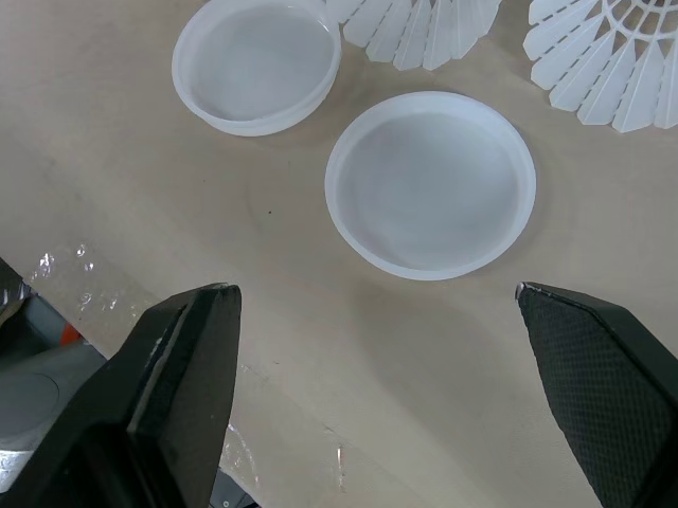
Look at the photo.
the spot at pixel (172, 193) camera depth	161 mm
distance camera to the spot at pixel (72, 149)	173 mm
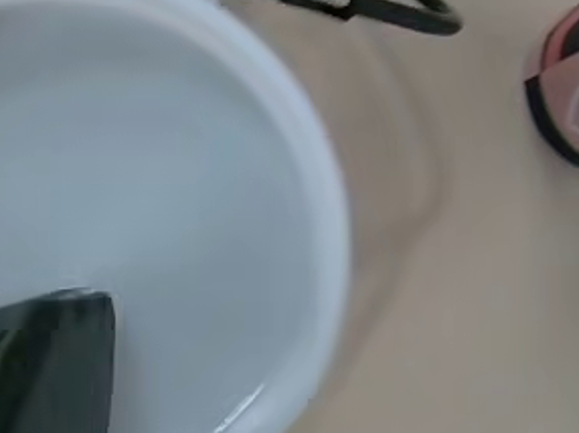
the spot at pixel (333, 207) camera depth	100 mm
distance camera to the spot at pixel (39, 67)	93 mm
